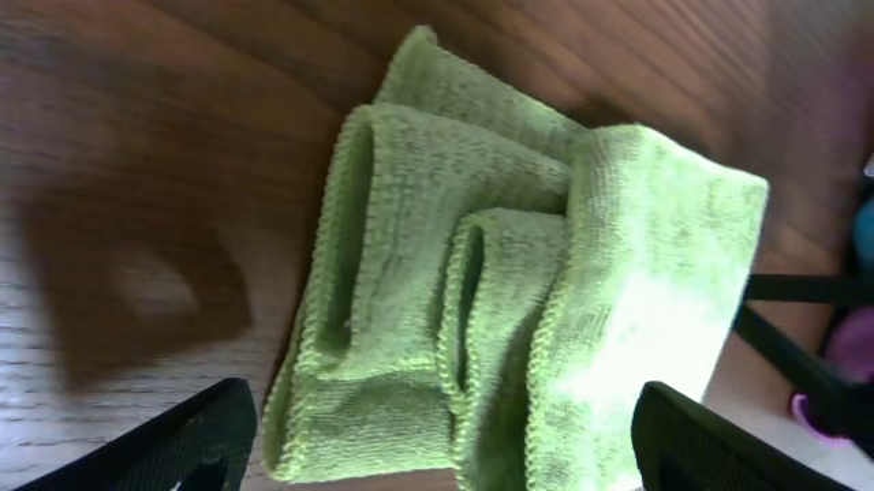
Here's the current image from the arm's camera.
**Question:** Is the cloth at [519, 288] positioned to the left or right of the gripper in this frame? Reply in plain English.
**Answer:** Right!

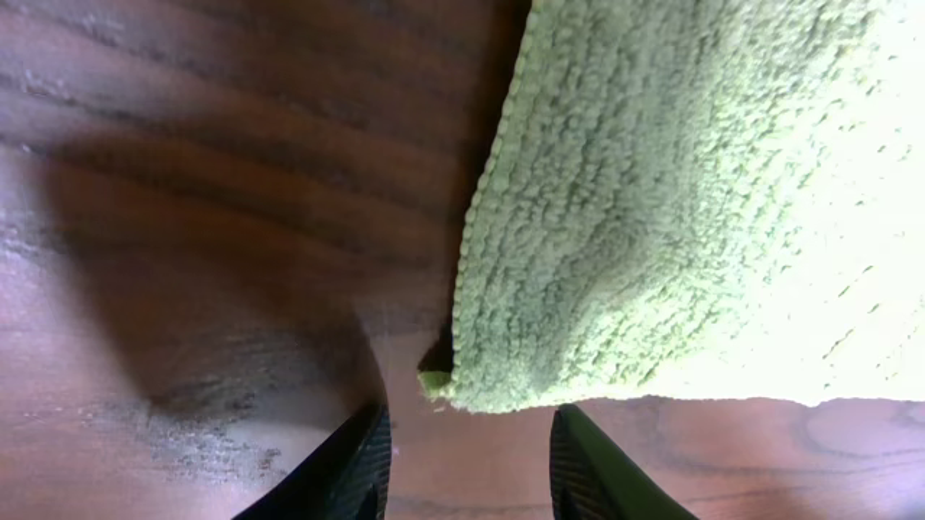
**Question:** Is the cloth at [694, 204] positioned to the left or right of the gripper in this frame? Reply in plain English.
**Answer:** Right!

